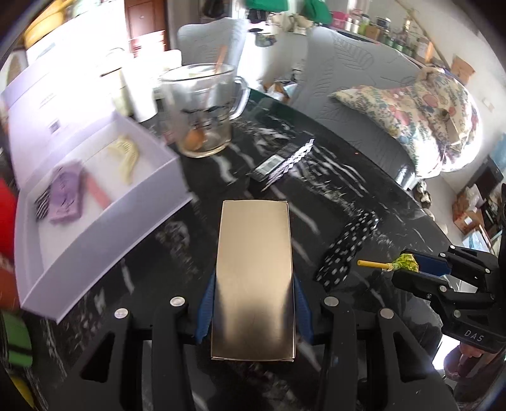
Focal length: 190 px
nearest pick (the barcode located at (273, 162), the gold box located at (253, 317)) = gold box
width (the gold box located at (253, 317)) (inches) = 1.7
